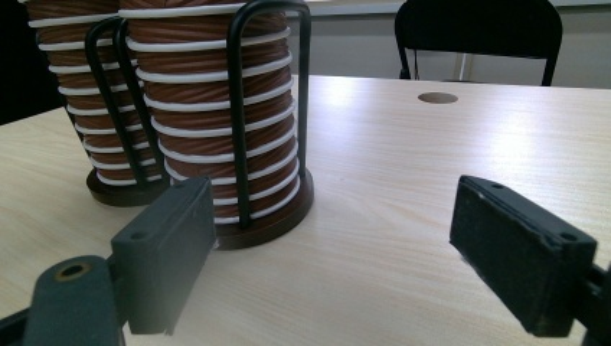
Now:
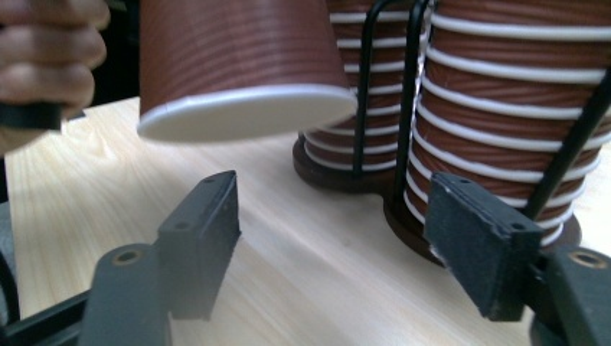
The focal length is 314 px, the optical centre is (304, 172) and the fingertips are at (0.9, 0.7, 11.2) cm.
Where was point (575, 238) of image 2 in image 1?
[314, 189]
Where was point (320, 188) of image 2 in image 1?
[113, 207]
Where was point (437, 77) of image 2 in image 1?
[154, 93]
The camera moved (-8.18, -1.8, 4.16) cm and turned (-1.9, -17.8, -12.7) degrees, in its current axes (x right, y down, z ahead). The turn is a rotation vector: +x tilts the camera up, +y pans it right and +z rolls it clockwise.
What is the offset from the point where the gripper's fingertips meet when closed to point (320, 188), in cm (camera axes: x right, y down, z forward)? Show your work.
In image 1: (113, 207)
Lens distortion: small
Corrected for the turn = (113, 207) rotated by (1.9, 17.8, 12.7) degrees = (227, 165)
Parallax in x = 227 − 320 = -93 px
Pixels from centre = 227 − 304 = -77 px
Depth = (focal length × move right − pixels from centre × move ahead) / parallax = (314 × (-8.18) − (-77) × 4.16) / (-93) = (-2568.52 − (-320.32)) / (-93) = -2248.2 / (-93) = 24.2 cm
Right of the camera = (x − centre x) × depth / focal length = (320 − 304) × 24.2 / 314 = 1.2 cm
Down from the camera = (y − centre y) × depth / focal length = (188 − 172) × 24.2 / 314 = 1.2 cm
From the fingertips = (right, down, depth) − fingertips = (1.2, 1.2, 24.2) − (0.9, 0.7, 11.2) = (0.3, 0.5, 13.0) cm
Is that point where the fingertips would close? no
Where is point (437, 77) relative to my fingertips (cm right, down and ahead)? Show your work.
In image 1: (154, 93)
Lens distortion: small
Corrected for the turn = (154, 93) rotated by (1.9, 17.8, 12.7) degrees = (280, 70)
Parallax in x = 280 − 437 = -157 px
Pixels from centre = 280 − 304 = -24 px
Depth = (focal length × move right − pixels from centre × move ahead) / parallax = (314 × (-8.18) − (-24) × 4.16) / (-157) = (-2568.52 − (-99.84)) / (-157) = -2468.68 / (-157) = 15.7 cm
Right of the camera = (x − centre x) × depth / focal length = (437 − 304) × 15.7 / 314 = 6.6 cm
Down from the camera = (y − centre y) × depth / focal length = (77 − 172) × 15.7 / 314 = -4.8 cm
From the fingertips = (right, down, depth) − fingertips = (6.6, -4.8, 15.7) − (0.9, 0.7, 11.2) = (5.7, -5.5, 4.5) cm
Is that point where the fingertips would close? no
